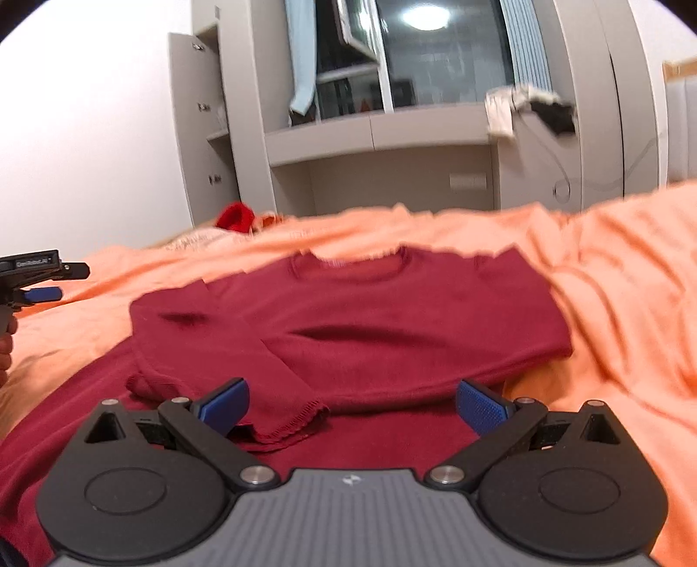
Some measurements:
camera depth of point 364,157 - 2.23 m
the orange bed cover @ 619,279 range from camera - 0.24 m
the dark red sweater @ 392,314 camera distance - 0.30 m
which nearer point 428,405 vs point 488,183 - point 428,405
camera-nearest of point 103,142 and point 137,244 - point 103,142
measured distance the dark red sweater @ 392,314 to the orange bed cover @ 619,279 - 0.24 m
